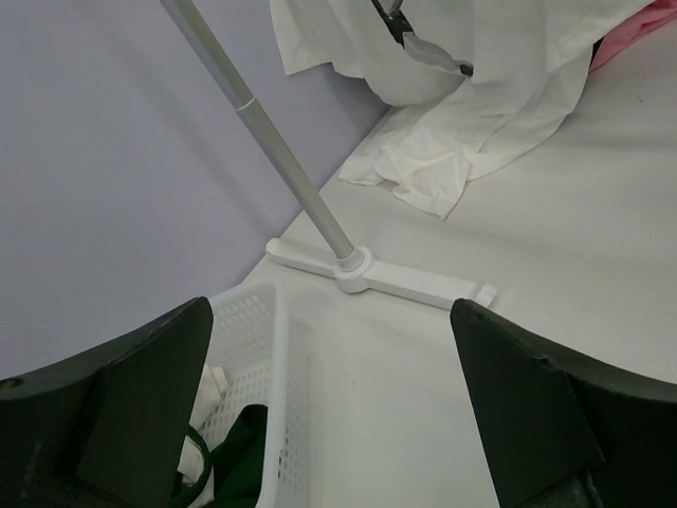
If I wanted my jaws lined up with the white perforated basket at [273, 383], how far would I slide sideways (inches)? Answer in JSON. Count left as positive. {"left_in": 2.2}
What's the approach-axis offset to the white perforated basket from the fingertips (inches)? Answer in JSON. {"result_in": 2.7}
